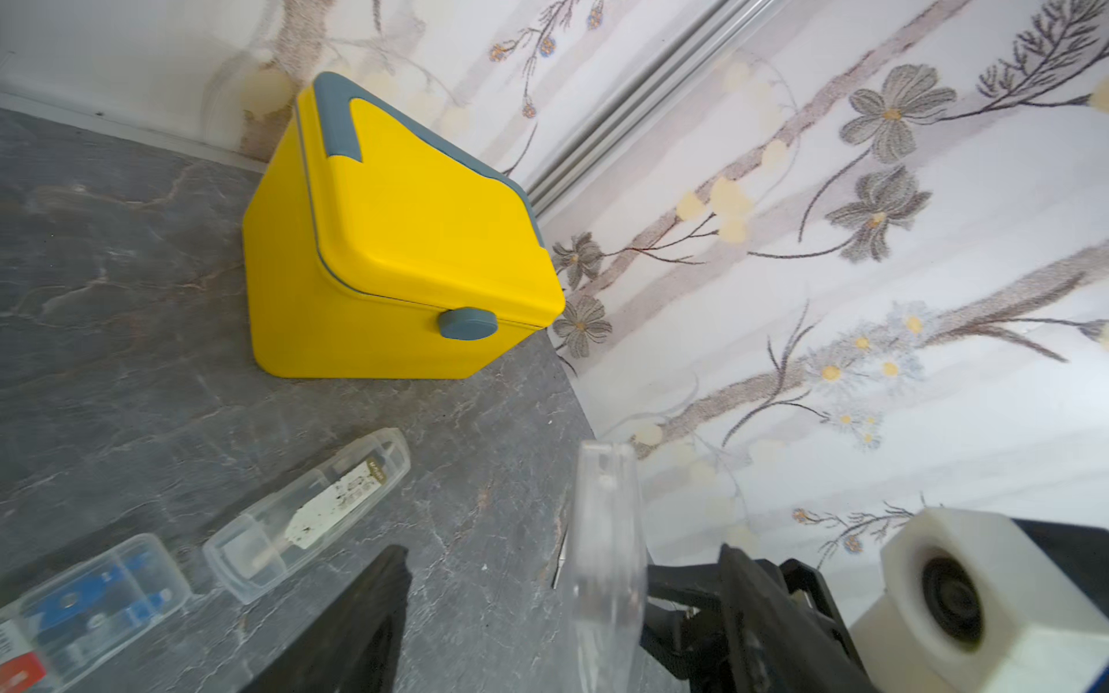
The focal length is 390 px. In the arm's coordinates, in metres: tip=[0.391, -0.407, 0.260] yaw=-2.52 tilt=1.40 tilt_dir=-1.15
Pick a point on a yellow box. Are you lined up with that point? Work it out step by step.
Yellow box: at (402, 280)
Where the gripper would land, going straight down: (218, 690)
Error right in the image: about -0.043 m, ignoring height (the point only appears right of the landing spot because of the viewpoint)
Error up in the image: about 0.158 m
Image right, in the arm's axes = (cos(yaw), sin(yaw)) = (cos(-2.52), sin(-2.52)) = (-0.813, -0.582)
Image up, in the arm's axes = (-sin(yaw), cos(yaw)) = (0.582, -0.813)
Move = error right * image right + error up * image up = -0.043 * (-0.813, -0.582) + 0.158 * (0.582, -0.813) = (0.127, -0.103) m
Target = tip + move = (0.391, -0.407) + (0.127, -0.103) = (0.518, -0.510) m
Length of the move = sqrt(0.127^2 + (-0.103)^2) = 0.164 m
Lined up (within 0.02 m)? 0.164 >= 0.02, so no
